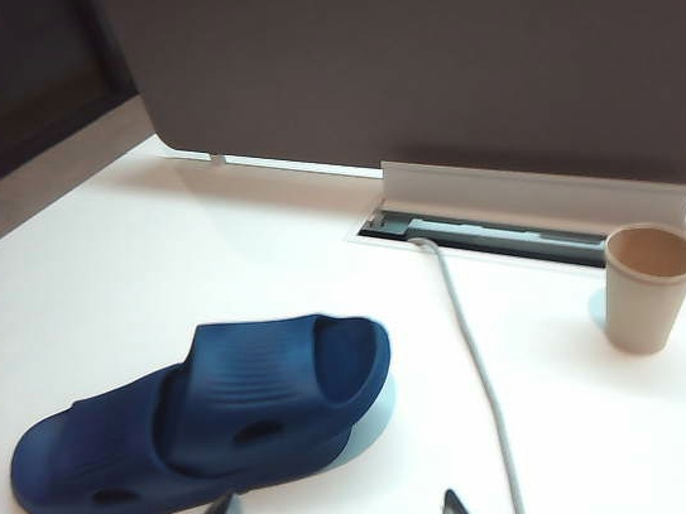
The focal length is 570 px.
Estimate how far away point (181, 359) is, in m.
0.591
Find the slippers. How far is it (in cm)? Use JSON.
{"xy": [211, 407], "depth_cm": 40.6}
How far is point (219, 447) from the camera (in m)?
0.416
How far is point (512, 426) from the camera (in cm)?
47.9
